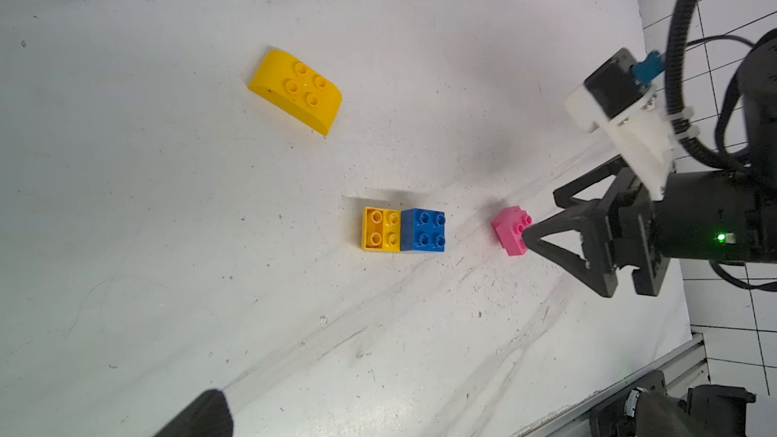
Is the yellow lego brick at <287, 84> under 0.7 inches wide?
1: Yes
2: No
2
Is the blue brick at <420, 224> more than 0.9 inches in width?
1: No
2: Yes
2
Express, in the camera's frame, the shift needed to bring the yellow lego brick at <287, 84> to the location of the blue brick at <420, 224>: left/right, up/down, forward/back.
1: right 3.7 inches, down 3.8 inches and forward 1.2 inches
2: left 3.7 inches, up 3.8 inches and forward 1.2 inches
3: right 3.7 inches, up 3.8 inches and forward 1.2 inches
4: left 3.7 inches, down 3.8 inches and forward 1.2 inches
1
